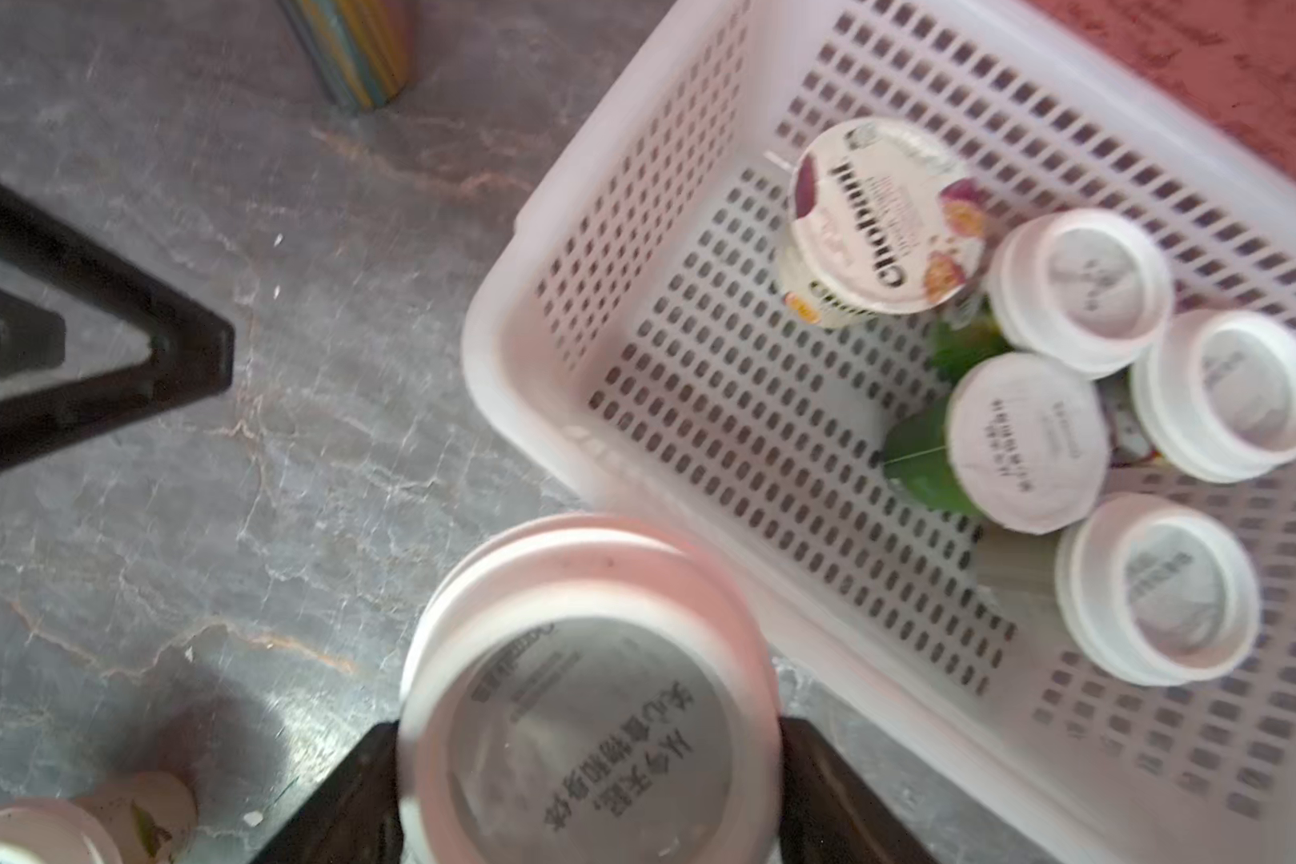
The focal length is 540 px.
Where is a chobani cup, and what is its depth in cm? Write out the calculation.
Position in the image: (1006, 448)
Edges: (979, 514), (1025, 353)
Size in the image = √((1025 - 979)² + (514 - 353)²) = 167 px
True size ≈ 7.0 cm
Distance from the camera = focal length × true size / size in the image = 540 × 7.0 / 167 = 22.6 cm
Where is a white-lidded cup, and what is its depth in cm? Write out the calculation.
Position in the image: (590, 745)
Edges: (400, 725), (778, 725)
Size in the image = 778 - 400 = 378 px
True size ≈ 6.0 cm
Distance from the camera = focal length × true size / size in the image = 540 × 6.0 / 378 = 8.6 cm
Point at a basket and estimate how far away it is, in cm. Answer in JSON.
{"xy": [708, 415], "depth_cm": 30.2}
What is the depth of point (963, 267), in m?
0.255
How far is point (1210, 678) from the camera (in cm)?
20.9
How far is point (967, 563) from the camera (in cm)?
29.5
